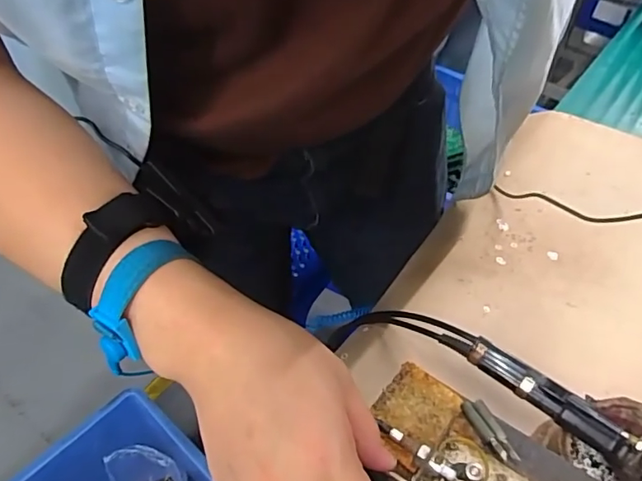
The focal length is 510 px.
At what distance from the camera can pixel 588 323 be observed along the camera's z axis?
1.477 ft

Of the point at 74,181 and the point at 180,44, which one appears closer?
the point at 180,44

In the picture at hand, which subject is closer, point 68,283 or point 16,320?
point 68,283

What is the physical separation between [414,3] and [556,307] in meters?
0.309

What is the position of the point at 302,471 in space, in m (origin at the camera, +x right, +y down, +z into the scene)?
(-0.009, 0.103, 0.220)

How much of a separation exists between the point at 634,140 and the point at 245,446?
586 millimetres

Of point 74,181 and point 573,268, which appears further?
point 573,268

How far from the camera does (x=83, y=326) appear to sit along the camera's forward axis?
50.07 inches

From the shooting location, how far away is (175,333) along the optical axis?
260 mm

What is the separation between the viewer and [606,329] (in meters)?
0.447

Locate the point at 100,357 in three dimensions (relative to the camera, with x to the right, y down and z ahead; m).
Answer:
(-0.566, 0.302, 1.250)

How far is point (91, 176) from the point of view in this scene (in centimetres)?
28.9

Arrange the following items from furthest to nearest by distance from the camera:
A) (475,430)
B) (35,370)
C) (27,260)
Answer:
(35,370), (475,430), (27,260)

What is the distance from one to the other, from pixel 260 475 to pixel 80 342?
118.0 centimetres

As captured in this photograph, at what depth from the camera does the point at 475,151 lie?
571 millimetres

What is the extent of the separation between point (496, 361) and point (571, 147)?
1.135 feet

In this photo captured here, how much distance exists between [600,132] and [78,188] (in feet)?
1.900

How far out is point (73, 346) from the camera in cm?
123.4

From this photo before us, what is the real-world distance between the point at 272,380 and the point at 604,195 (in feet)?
1.543

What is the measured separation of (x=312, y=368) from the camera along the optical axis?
0.816ft

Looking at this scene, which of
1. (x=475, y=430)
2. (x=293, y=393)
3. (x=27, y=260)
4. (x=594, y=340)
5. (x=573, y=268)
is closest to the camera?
(x=293, y=393)

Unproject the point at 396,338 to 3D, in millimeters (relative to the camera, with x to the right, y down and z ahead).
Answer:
(62, 84, 429)

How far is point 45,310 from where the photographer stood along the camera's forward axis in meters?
1.250
